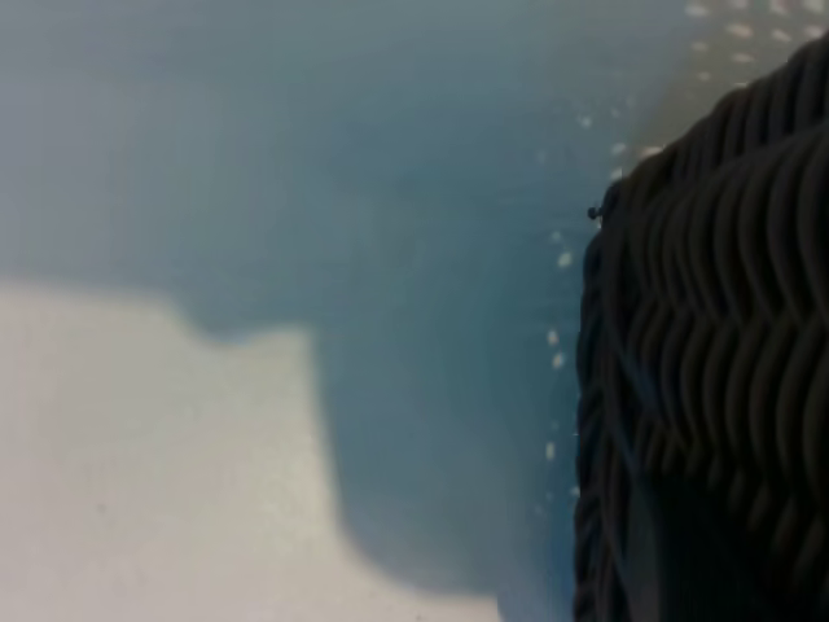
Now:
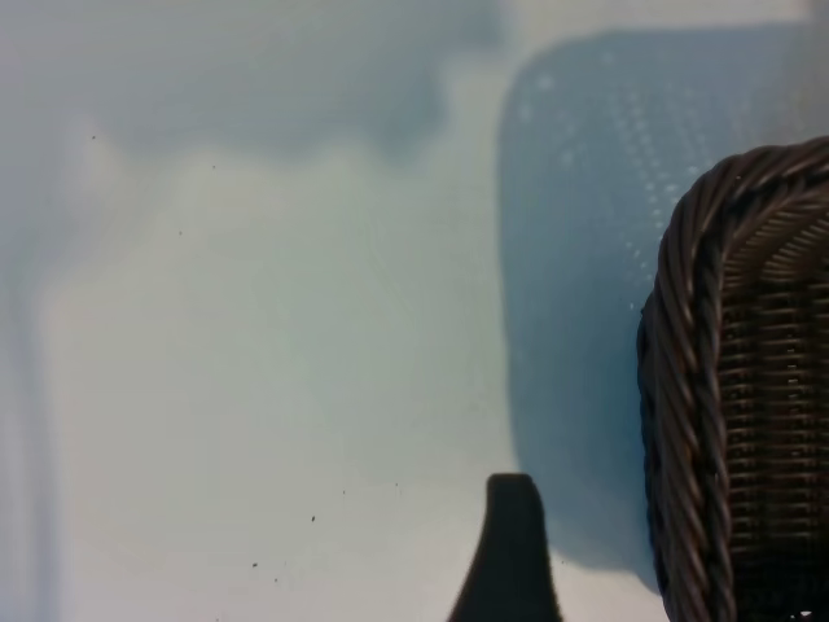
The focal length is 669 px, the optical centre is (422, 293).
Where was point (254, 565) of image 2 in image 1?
out of view
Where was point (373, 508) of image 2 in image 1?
out of view
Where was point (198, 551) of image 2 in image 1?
out of view
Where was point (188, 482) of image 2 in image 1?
out of view
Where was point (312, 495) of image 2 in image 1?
out of view
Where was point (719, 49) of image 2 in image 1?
out of view
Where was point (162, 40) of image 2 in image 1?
out of view
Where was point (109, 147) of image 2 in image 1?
out of view
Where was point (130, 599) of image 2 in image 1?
out of view
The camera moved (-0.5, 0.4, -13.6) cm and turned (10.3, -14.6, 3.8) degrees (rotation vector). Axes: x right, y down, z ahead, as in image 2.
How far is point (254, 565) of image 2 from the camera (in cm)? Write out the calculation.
Match in image 1: out of view, so can't triangulate
Depth by eye ≈ 16.5 cm
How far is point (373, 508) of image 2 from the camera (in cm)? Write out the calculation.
Match in image 1: out of view, so can't triangulate
Depth by eye ≈ 16.6 cm
